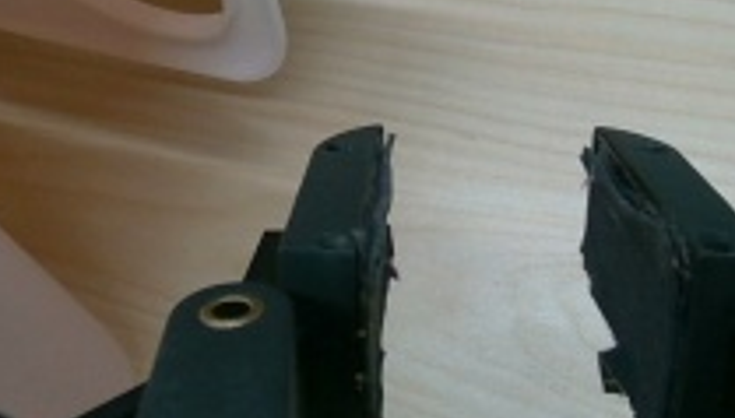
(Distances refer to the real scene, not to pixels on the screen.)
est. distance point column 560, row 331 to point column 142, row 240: 4.7 inches
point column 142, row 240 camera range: 8.9 inches
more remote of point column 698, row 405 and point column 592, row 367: Point column 592, row 367
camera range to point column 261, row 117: 9.5 inches
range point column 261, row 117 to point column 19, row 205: 3.0 inches
